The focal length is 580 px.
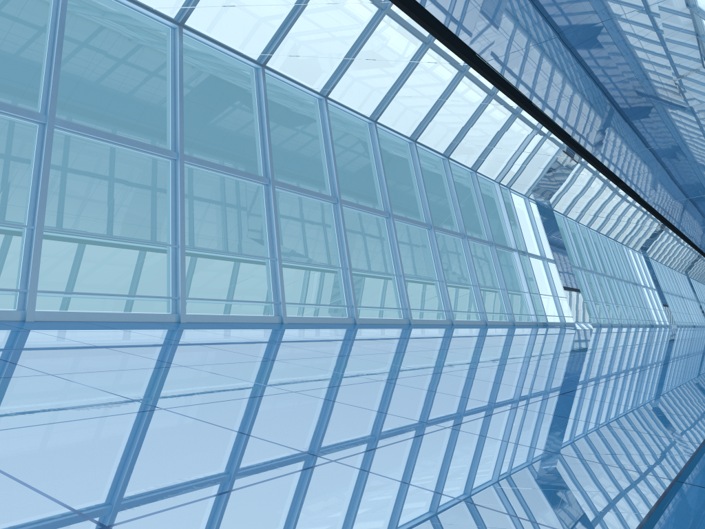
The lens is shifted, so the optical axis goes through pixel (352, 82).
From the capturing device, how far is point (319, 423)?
2766 mm

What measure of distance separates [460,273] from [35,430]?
3532cm

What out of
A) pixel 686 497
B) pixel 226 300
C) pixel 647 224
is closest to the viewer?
pixel 686 497

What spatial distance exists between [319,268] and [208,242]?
12393 millimetres

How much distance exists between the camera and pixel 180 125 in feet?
28.9

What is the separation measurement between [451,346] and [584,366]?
1710 millimetres

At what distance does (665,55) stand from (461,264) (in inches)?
1179

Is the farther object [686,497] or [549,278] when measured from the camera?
[549,278]

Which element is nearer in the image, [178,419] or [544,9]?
[178,419]

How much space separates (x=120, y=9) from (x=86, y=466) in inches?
2472

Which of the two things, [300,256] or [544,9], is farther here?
[300,256]

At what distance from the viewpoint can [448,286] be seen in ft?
114

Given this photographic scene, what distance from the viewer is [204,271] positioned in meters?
48.5

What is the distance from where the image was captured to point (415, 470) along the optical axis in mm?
2175

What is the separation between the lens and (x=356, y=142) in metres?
45.3

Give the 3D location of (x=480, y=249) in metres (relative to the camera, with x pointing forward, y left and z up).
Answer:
(36.12, -7.96, -10.34)

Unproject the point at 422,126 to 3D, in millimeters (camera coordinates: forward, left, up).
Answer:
(13228, -1586, -989)

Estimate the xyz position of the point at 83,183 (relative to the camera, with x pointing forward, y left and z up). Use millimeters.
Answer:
(55535, 25614, -9598)

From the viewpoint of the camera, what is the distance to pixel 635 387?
5.18 metres

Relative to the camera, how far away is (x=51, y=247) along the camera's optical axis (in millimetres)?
53987

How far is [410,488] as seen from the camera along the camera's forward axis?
1.96 meters

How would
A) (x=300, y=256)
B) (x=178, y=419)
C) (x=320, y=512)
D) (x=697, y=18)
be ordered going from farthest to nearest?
(x=300, y=256) → (x=697, y=18) → (x=178, y=419) → (x=320, y=512)

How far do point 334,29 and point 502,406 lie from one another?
5.11 m
